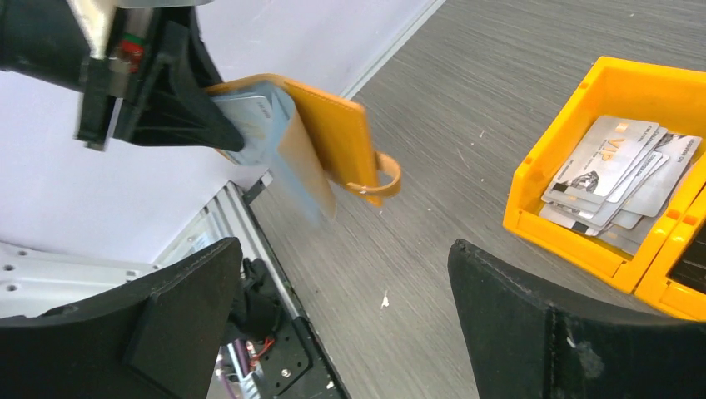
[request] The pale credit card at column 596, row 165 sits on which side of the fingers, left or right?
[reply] Right for the pale credit card at column 596, row 165.
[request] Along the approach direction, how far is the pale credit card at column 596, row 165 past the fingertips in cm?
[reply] Roughly 16.5 cm ahead of the tips.
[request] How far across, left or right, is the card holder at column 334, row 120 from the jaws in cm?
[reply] 0.5 cm to the left, approximately.
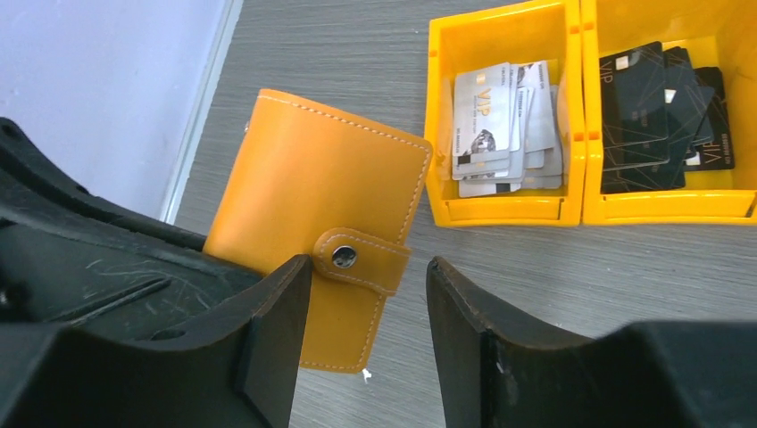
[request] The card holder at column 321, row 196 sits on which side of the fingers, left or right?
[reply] Left for the card holder at column 321, row 196.
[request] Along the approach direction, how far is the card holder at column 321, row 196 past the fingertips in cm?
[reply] Roughly 1.6 cm ahead of the tips.
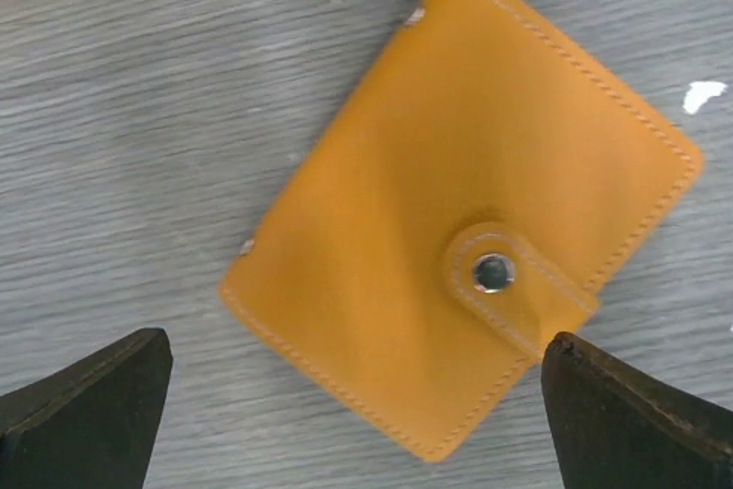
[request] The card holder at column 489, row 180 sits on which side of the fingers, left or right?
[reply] Right for the card holder at column 489, row 180.
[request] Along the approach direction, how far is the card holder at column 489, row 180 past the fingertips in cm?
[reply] Roughly 3.4 cm ahead of the tips.
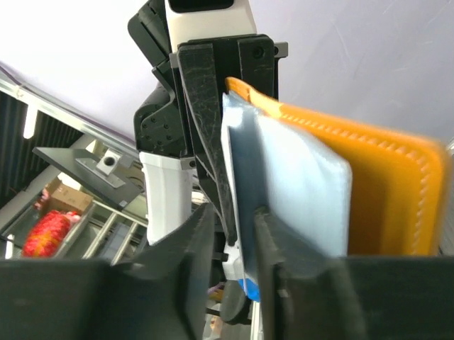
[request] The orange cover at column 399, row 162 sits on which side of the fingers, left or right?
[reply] Right for the orange cover at column 399, row 162.
